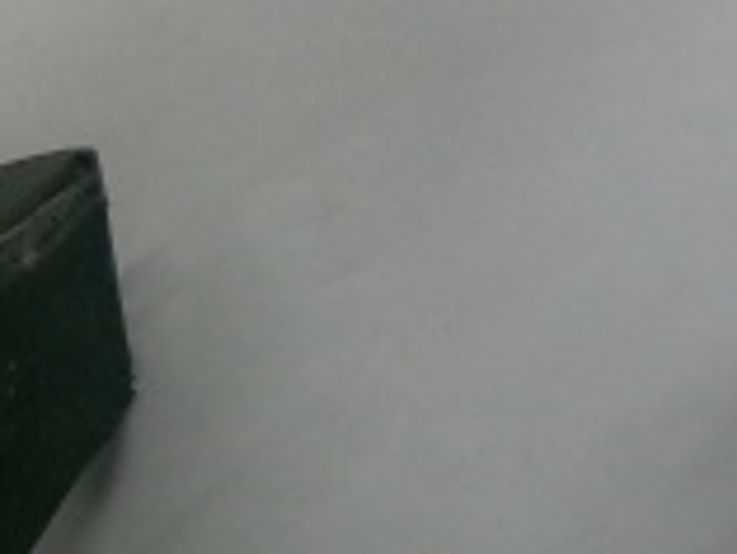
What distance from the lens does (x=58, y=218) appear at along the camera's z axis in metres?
0.081

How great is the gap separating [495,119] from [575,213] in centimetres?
1.4

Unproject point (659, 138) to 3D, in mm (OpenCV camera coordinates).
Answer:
(31, -15, 106)

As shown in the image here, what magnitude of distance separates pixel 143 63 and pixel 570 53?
0.154 feet

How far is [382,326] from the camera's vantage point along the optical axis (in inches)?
4.00

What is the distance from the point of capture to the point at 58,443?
0.265 feet

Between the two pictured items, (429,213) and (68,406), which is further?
(429,213)

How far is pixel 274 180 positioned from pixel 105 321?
0.027 m

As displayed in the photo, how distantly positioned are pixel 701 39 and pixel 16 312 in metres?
0.077

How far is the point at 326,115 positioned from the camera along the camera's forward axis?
0.364ft

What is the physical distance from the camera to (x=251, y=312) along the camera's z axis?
0.103 meters

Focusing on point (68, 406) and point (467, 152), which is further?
point (467, 152)

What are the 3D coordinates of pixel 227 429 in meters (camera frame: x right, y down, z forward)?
(-0.013, 0.014, 0.099)

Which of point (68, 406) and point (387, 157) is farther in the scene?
point (387, 157)

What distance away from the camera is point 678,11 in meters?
0.112

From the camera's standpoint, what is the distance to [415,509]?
95mm

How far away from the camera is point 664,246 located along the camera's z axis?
102 millimetres

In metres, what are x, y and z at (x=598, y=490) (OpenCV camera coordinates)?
(0.022, 0.020, 0.094)

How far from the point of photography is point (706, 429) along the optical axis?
0.094 metres
